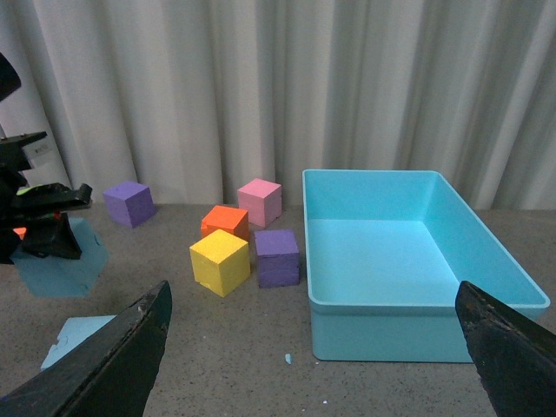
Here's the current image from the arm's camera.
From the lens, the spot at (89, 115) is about 61.8cm away.
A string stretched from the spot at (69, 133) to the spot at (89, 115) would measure 7.9cm.
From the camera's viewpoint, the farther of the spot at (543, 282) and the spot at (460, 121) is the spot at (460, 121).
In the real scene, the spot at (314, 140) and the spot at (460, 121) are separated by 27.4cm, point to point.
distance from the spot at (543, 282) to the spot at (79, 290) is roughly 62.7cm
